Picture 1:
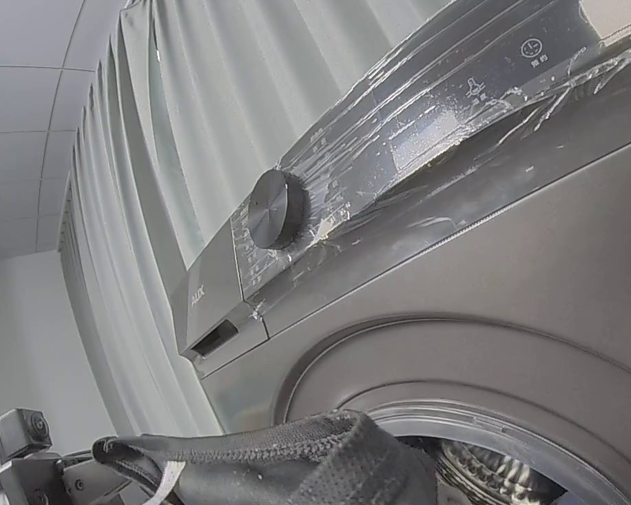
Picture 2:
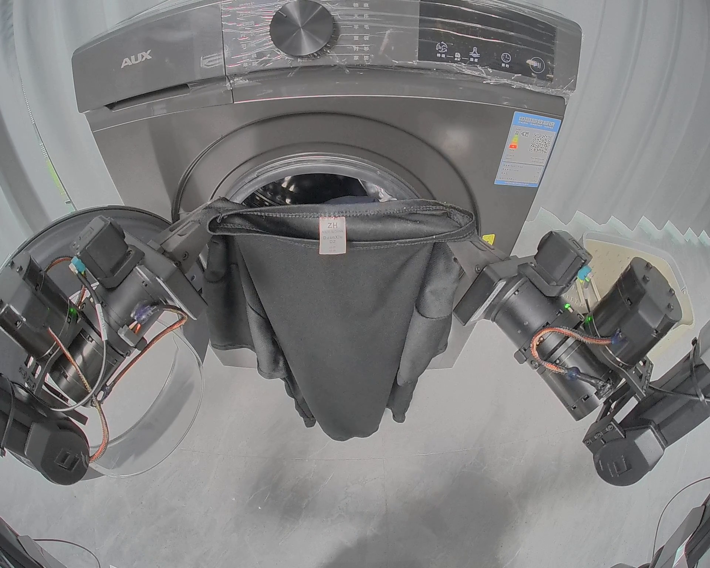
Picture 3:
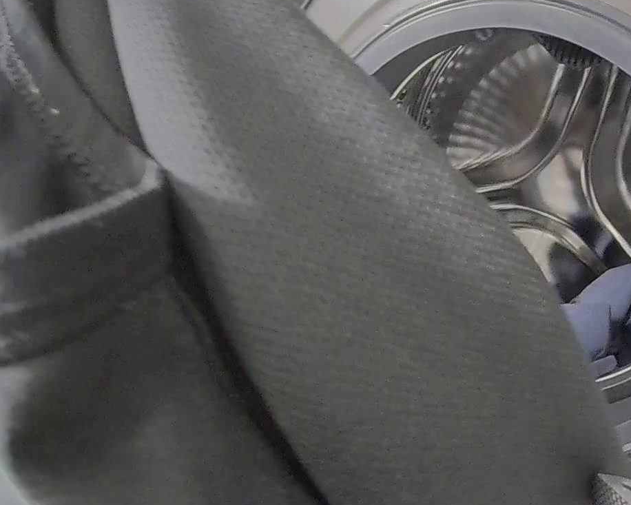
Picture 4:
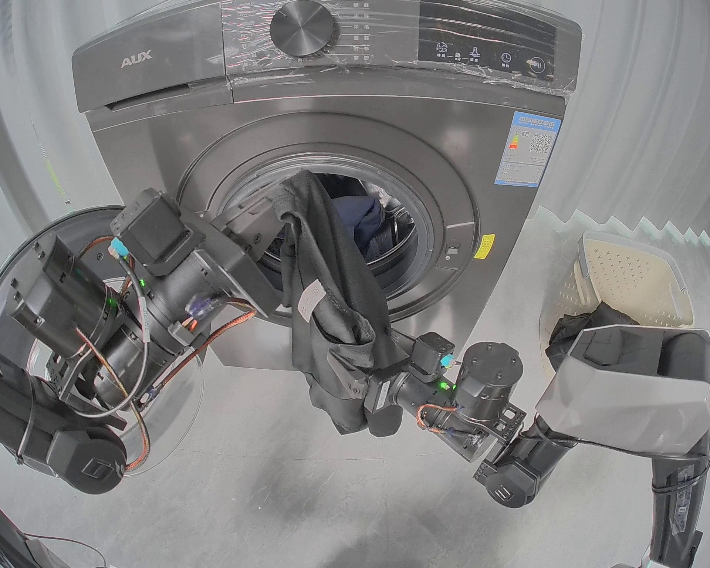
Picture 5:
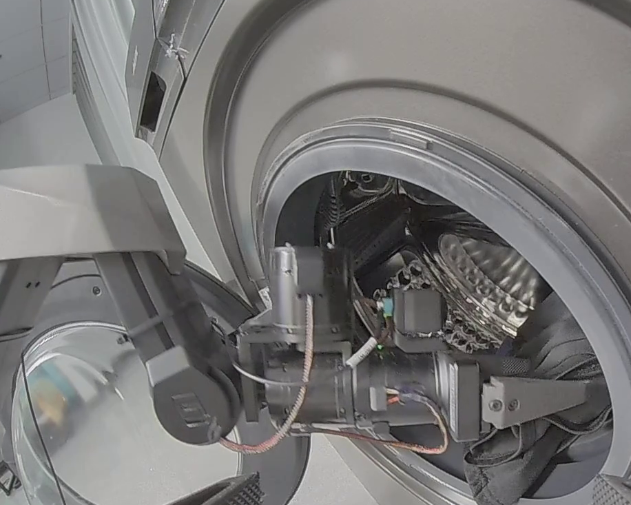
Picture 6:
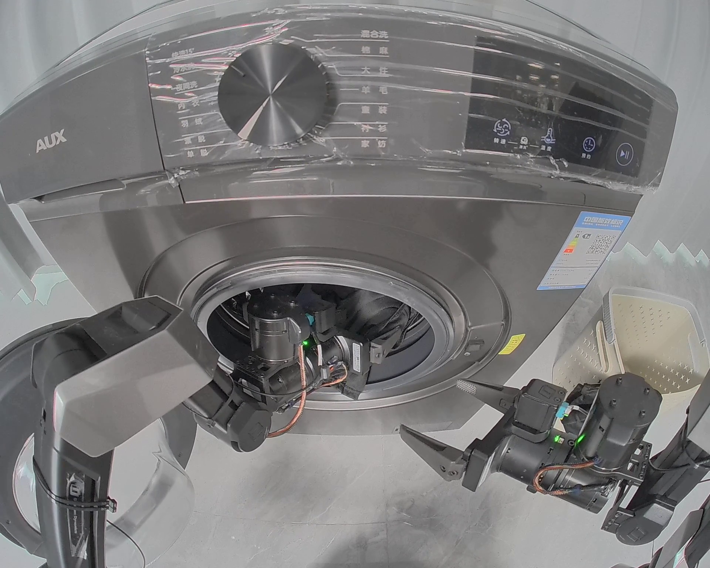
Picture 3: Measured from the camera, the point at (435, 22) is 0.170 m away.
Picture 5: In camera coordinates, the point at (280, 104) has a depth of 0.211 m.
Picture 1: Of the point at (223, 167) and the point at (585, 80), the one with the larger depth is the point at (223, 167).
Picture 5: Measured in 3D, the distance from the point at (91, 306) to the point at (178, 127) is 0.202 m.
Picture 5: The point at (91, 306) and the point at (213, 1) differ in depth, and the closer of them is the point at (213, 1).
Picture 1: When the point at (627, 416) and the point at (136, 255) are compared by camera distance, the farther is the point at (136, 255).
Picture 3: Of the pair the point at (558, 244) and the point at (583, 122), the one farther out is the point at (558, 244).
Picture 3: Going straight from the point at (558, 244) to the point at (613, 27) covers 0.381 m.
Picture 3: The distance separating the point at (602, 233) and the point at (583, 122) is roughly 0.142 m.
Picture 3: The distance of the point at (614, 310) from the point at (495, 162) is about 0.248 m.
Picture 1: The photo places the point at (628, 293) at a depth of 0.121 m.
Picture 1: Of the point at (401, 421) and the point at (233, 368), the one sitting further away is the point at (233, 368).
